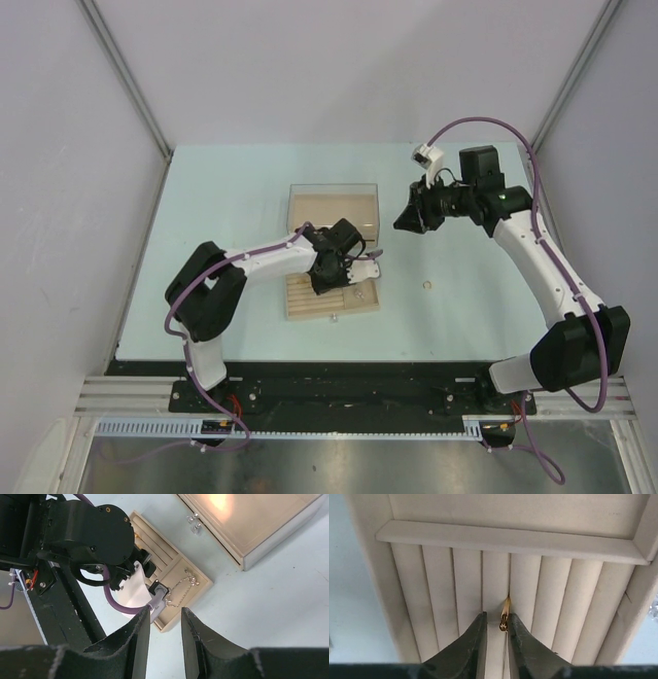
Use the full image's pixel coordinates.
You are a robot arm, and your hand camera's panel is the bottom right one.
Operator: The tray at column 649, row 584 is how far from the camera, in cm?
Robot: 11.5
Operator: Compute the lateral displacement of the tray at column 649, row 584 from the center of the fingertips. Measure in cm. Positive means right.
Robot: 7.0
